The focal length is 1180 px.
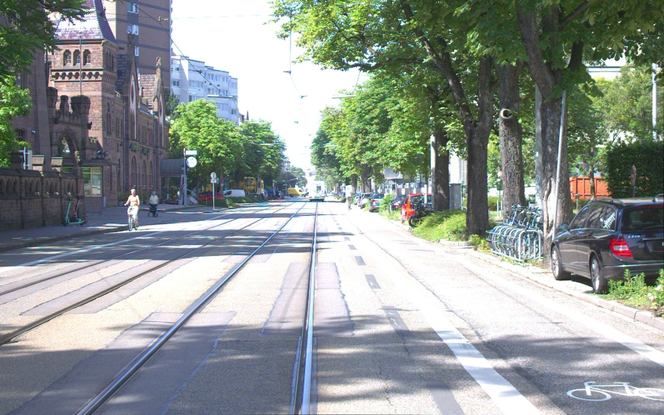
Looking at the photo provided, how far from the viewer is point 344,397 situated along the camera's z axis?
868cm

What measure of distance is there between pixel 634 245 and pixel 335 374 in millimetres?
8837

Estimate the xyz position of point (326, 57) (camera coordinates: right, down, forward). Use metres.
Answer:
(-0.11, -4.78, 39.01)

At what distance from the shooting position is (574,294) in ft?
58.8

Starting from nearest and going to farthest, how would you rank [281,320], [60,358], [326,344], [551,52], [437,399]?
1. [437,399]
2. [60,358]
3. [326,344]
4. [281,320]
5. [551,52]

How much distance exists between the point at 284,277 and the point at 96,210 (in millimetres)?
36924

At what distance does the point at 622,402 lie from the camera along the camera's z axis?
8.61 meters

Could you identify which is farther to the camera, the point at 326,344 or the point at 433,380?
the point at 326,344

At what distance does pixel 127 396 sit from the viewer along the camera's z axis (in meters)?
8.76

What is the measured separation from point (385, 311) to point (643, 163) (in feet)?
81.5

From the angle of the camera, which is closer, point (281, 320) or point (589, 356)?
point (589, 356)

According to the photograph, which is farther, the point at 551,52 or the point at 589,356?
the point at 551,52

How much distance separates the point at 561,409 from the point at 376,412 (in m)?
1.39

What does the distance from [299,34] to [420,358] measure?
35.6 m

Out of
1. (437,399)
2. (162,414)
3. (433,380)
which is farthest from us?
(433,380)

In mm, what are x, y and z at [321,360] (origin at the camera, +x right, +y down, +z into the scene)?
(-75, 1381, 10476)

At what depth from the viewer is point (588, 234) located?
19352 mm

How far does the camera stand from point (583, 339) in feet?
39.5

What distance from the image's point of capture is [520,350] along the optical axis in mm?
11249

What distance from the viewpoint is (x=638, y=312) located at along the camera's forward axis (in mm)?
14683

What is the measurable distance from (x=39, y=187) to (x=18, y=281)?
27085mm

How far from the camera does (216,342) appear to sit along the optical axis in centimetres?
1162

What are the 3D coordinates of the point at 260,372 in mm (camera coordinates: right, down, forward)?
(-568, 1382, 9758)
